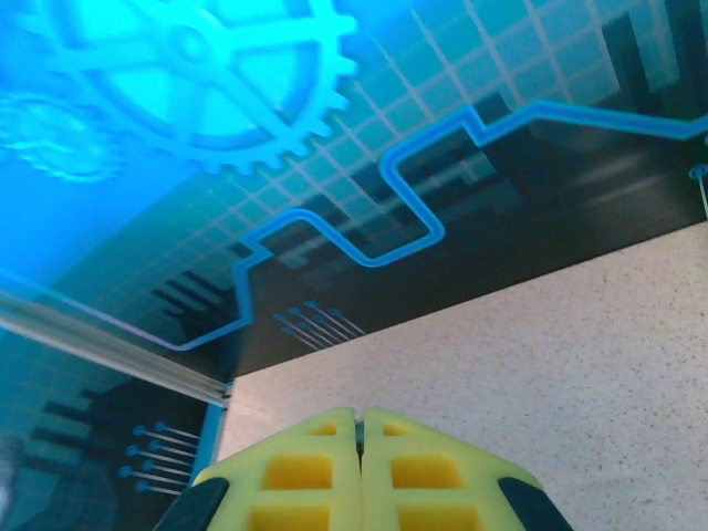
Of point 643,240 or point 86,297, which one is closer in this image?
point 643,240

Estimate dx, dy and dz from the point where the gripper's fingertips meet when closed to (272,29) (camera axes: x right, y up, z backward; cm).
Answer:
(-7.1, 23.6, -26.7)

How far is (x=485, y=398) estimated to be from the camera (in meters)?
0.560

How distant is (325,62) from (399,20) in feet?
0.238

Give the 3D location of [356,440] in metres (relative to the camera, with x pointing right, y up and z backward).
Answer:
(0.000, -0.029, -0.074)

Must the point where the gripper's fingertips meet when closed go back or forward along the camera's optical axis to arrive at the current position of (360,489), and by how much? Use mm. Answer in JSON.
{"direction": "back", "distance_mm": 33}

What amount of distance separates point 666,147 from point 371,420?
485mm

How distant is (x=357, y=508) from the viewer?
57 mm

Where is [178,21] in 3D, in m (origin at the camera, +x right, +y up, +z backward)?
(-0.148, 0.208, -0.359)

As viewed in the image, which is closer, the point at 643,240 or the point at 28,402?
the point at 643,240

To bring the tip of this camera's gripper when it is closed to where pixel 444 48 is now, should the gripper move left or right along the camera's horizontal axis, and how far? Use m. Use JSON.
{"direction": "right", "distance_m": 0.073}

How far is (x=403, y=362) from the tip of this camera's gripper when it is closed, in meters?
0.595

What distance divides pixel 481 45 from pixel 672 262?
1.139 feet

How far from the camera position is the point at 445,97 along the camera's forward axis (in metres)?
0.400

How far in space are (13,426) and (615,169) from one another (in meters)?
0.917

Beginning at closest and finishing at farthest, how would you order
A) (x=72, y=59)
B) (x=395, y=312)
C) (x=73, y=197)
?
(x=72, y=59), (x=73, y=197), (x=395, y=312)

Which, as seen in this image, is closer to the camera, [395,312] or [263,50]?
[263,50]

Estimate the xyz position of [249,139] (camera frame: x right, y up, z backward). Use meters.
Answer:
(-0.111, 0.136, -0.451)

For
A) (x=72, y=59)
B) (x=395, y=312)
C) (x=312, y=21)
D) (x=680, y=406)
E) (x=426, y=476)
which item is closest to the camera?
(x=426, y=476)

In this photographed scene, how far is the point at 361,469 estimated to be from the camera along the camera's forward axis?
0.214 feet

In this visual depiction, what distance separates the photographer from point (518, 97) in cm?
39.5

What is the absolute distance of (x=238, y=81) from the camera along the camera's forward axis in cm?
40.0

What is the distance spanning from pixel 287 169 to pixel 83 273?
40.6 centimetres

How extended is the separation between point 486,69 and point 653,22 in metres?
0.128

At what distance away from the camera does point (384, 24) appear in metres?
0.352

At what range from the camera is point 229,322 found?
0.752 m

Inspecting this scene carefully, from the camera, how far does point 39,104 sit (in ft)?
1.408
